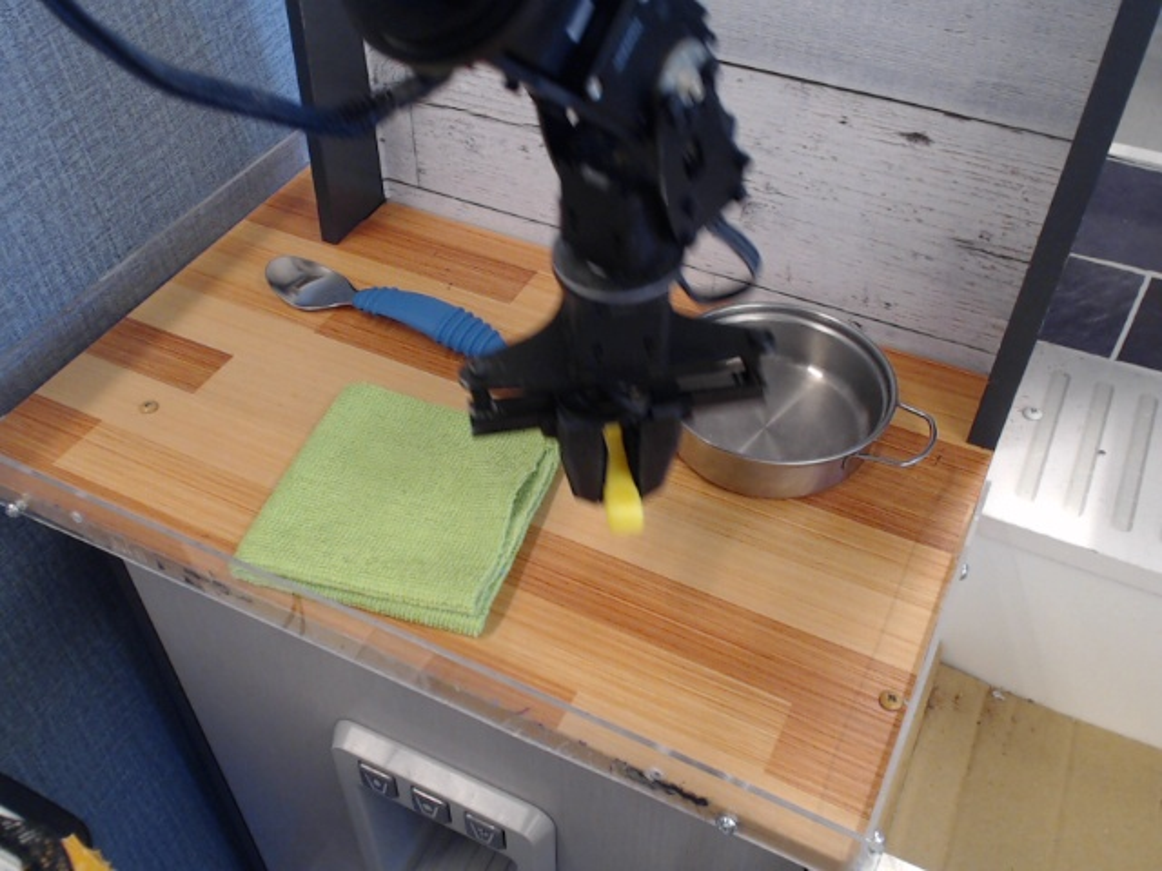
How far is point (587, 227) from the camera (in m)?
0.31
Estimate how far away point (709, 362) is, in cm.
36.1
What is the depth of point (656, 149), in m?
0.30
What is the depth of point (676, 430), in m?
0.38
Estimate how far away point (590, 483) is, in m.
0.39
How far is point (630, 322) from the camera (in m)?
0.34
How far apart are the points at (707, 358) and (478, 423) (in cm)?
7.9
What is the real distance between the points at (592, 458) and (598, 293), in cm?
8.0
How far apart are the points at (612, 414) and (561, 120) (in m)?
0.11
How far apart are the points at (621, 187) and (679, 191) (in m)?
0.02
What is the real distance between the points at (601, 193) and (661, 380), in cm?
8.6
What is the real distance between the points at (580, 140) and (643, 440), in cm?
11.5
